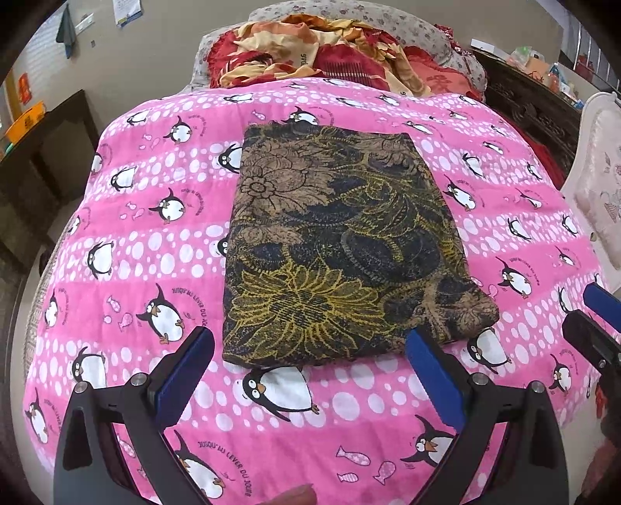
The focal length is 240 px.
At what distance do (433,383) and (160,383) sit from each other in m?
0.102

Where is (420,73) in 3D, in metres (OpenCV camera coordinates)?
(0.421, -0.717, 0.637)

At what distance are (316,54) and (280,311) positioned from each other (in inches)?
30.60

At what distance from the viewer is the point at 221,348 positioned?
0.170 m

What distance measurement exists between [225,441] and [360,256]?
6.94 inches

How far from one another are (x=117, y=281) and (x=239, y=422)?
0.619 ft

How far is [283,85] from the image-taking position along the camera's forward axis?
14.29 inches

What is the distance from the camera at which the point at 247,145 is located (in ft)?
0.850

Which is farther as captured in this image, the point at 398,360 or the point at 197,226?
the point at 197,226

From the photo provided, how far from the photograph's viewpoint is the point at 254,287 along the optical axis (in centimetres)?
17.0

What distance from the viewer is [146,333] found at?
17.0cm

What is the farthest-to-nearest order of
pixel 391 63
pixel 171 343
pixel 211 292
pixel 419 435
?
pixel 391 63 > pixel 211 292 > pixel 171 343 > pixel 419 435

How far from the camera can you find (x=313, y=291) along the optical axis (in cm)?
16.7

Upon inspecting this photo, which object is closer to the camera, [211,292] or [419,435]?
[419,435]

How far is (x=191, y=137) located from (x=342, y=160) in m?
0.218

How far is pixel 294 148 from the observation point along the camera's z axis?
257 millimetres

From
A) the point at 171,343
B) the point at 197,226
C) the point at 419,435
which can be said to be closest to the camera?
the point at 419,435

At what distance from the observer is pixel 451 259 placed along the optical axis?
0.193m

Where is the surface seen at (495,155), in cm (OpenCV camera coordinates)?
(35.2, -19.9, 31.9)

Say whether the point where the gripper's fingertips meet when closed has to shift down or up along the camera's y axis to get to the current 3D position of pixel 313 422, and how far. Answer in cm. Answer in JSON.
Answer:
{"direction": "down", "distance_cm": 8.1}

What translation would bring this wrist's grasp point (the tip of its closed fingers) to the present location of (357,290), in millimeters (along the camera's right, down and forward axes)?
(34, -13, 39)

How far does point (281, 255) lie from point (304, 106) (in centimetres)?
26.8

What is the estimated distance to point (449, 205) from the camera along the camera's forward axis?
10.41 inches

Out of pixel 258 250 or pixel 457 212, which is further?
pixel 457 212

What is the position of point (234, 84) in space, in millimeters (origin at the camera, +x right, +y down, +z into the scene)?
(-154, -353, 367)

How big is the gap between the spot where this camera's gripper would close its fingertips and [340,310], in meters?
0.037

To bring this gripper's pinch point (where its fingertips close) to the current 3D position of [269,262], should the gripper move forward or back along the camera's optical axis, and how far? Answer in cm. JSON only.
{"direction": "forward", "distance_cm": 4.9}
